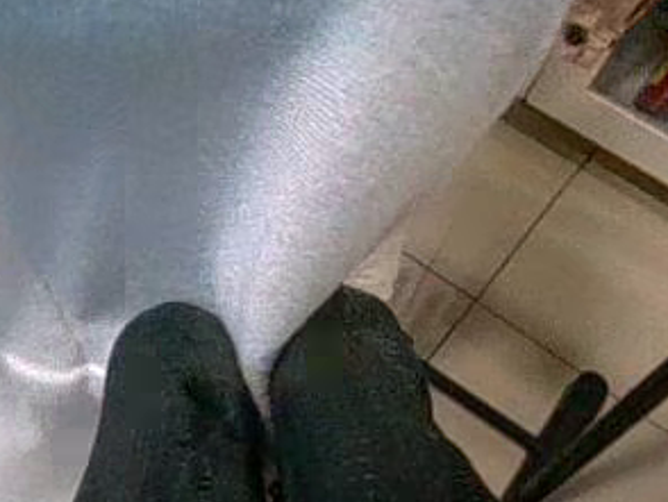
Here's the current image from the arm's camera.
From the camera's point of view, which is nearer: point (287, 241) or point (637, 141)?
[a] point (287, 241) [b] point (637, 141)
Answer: [a] point (287, 241)
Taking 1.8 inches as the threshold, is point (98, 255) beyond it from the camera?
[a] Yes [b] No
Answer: [a] Yes
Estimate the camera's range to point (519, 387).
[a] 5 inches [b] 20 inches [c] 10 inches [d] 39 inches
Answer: [d] 39 inches
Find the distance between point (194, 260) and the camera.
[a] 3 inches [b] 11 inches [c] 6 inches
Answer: [a] 3 inches
